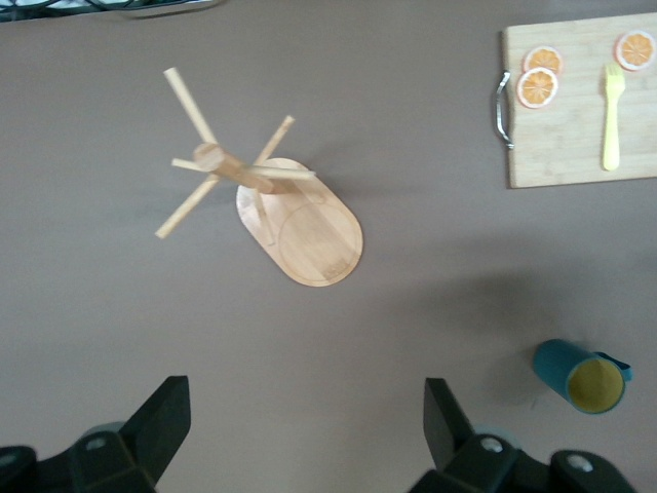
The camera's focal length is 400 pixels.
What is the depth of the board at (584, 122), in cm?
58.9
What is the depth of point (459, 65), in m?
0.604
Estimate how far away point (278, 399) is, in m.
0.641
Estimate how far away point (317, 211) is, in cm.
60.8
